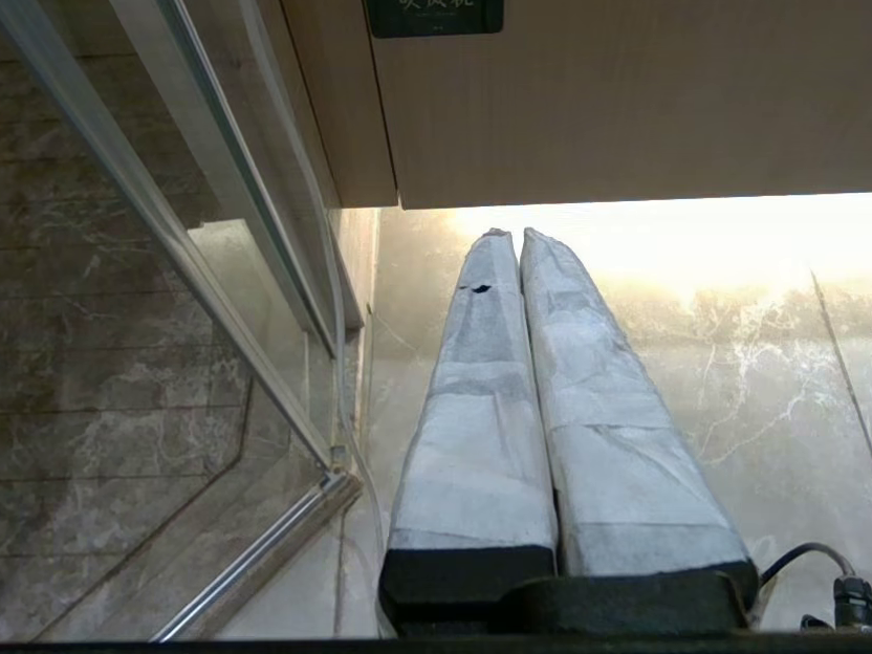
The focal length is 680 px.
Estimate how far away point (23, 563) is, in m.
0.623
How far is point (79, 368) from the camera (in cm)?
72.0
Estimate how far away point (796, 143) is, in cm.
58.7
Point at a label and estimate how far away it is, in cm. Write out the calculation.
Location: (436, 4)
Opposite edges: (365, 8), (503, 3)
Apparent size = √((503 - 365)² + (8 - 3)²) = 138 px
Physical size ≈ 9.4 cm
Distance from the camera = focal length · physical size / apparent size = 680 · 9.4 / 138 = 46.3 cm
